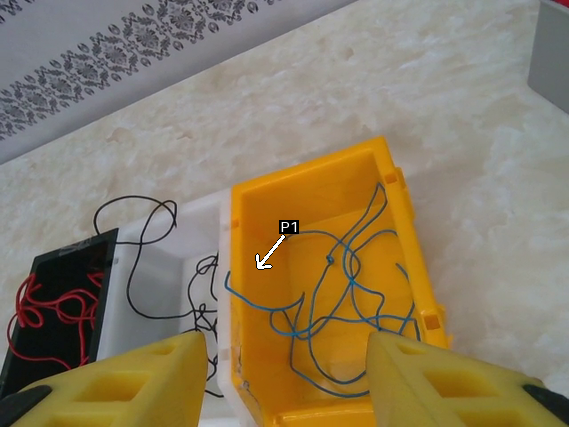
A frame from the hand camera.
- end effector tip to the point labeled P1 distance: 7 inches
